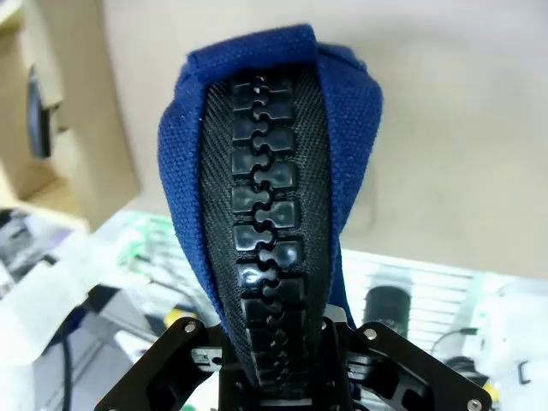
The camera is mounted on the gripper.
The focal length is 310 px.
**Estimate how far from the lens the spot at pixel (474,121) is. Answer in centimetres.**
Estimated at 17.6 cm.

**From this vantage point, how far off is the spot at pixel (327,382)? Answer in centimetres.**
Depth: 7.9 cm.

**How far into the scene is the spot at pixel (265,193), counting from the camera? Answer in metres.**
The camera is 0.062 m from the spot at pixel (265,193).

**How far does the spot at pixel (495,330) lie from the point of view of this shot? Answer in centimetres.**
I'd estimate 33.1 cm.

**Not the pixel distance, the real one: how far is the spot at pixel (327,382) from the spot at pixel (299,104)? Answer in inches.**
They're about 2.9 in apart.

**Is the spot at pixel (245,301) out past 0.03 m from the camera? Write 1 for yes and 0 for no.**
1

